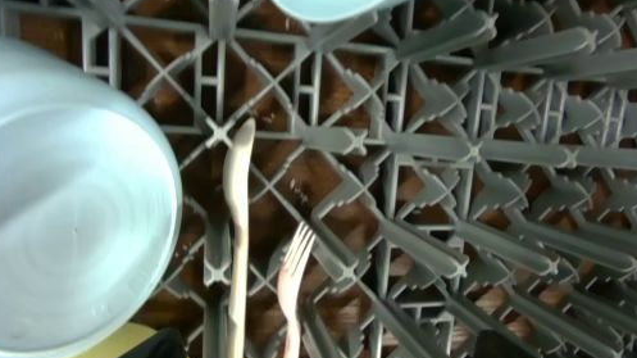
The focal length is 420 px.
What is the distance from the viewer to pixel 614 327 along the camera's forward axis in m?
0.295

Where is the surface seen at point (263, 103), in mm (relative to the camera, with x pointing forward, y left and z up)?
(234, 30, 42)

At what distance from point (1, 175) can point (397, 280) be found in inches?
8.65

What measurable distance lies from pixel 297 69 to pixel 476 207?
0.144 m

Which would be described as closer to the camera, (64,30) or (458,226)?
(64,30)

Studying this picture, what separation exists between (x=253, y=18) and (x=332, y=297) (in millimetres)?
172

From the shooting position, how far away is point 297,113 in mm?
234

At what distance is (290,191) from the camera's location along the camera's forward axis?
0.811 ft

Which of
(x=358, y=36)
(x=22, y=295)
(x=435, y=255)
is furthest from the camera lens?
(x=358, y=36)

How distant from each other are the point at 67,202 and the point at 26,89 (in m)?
0.035

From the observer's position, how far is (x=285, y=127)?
23.8 cm

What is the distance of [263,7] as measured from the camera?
0.226 metres

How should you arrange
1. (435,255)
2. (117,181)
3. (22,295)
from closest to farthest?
1. (22,295)
2. (117,181)
3. (435,255)

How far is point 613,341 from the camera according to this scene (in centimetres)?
22.8

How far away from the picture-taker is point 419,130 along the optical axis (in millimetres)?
260

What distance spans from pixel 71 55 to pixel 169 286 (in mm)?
131

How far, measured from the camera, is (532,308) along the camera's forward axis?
0.274 meters

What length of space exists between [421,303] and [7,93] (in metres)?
0.243

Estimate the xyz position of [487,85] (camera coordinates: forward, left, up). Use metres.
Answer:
(0.263, -0.108, 0.059)

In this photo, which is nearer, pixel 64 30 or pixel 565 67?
pixel 64 30

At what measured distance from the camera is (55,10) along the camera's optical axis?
0.204m

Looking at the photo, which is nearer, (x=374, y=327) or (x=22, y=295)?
(x=22, y=295)

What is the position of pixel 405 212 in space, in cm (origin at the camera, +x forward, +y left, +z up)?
(26.0, -5.5, -2.1)
